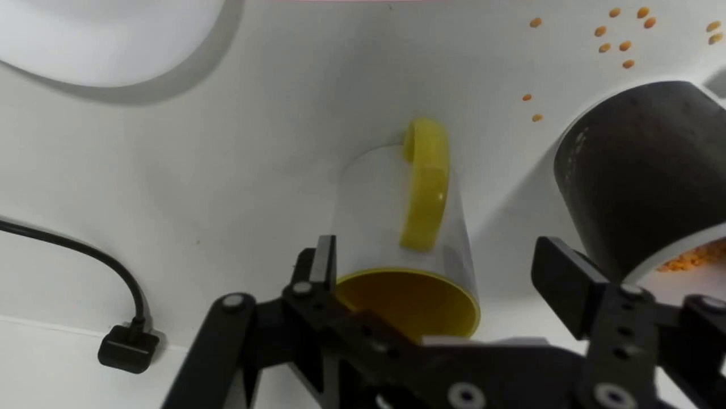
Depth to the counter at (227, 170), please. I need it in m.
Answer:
0.264 m, roughly.
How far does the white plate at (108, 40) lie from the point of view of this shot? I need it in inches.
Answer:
The depth is 7.9 in.
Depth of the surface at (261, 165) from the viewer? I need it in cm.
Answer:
25.8 cm.
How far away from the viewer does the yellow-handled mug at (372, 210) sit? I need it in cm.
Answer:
The camera is 20.0 cm from the yellow-handled mug at (372, 210).
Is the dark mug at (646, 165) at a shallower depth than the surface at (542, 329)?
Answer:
Yes.
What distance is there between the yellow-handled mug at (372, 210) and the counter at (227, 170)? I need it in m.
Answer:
Around 0.118 m, point to point.
